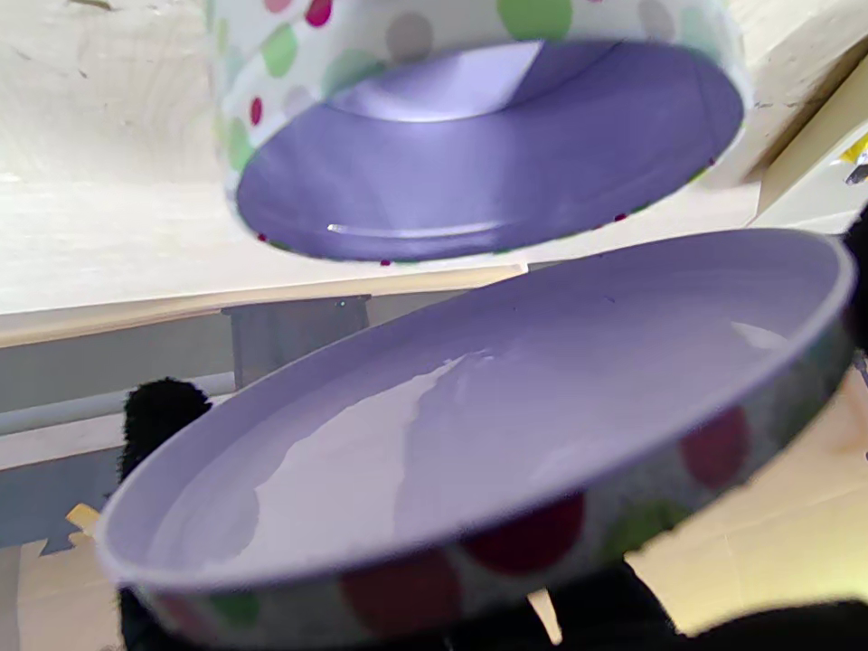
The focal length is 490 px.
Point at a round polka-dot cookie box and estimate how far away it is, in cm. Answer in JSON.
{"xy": [481, 118], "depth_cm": 19.0}
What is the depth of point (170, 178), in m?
0.23
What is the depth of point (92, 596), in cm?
34.6
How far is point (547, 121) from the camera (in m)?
0.18
